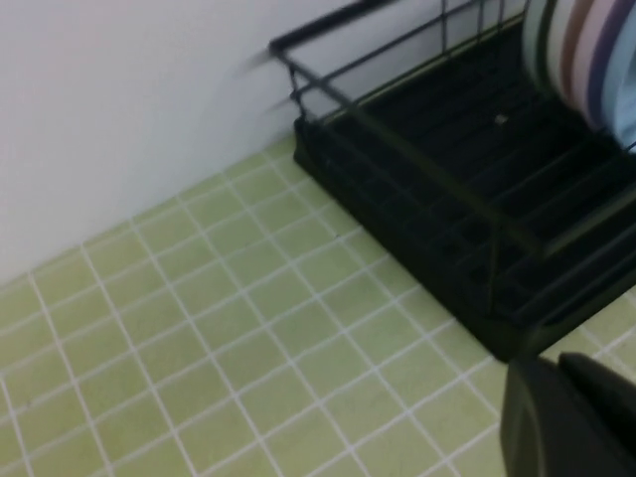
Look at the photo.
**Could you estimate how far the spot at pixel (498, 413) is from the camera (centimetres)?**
42.9

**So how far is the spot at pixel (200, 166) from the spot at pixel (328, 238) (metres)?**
0.150

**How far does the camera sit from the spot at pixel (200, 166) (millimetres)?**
591

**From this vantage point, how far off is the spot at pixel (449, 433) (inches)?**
16.7

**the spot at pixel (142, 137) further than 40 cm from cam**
yes

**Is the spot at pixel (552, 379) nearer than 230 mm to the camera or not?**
yes

